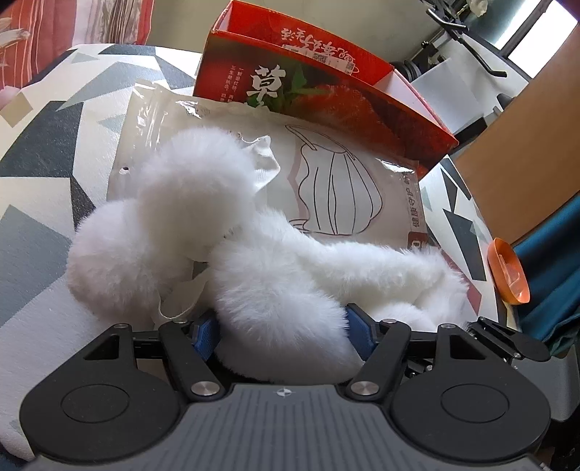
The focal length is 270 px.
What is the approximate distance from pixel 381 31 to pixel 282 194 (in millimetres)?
1790

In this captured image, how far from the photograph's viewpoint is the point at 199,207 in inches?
4.61

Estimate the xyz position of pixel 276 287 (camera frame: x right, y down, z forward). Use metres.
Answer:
(-0.004, 0.020, 0.123)

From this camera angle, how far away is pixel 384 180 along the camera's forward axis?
22.7 centimetres

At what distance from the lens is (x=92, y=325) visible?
0.147 m

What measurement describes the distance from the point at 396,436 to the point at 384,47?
1.965m

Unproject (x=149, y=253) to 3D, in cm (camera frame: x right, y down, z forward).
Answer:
(-6.1, 0.4, 11.1)

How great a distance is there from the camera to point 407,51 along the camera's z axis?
1.350m

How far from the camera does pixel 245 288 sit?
4.70 inches

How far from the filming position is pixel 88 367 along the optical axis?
5.8 cm

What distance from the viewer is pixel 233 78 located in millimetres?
202

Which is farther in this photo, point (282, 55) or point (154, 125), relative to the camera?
point (282, 55)

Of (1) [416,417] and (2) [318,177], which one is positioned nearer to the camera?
(1) [416,417]

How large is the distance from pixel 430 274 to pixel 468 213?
42.3 cm

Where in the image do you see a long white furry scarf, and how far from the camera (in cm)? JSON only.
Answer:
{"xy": [254, 260], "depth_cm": 12.5}

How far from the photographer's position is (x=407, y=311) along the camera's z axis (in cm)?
16.1

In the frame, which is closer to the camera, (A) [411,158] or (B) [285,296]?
(B) [285,296]

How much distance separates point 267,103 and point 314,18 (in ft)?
5.019
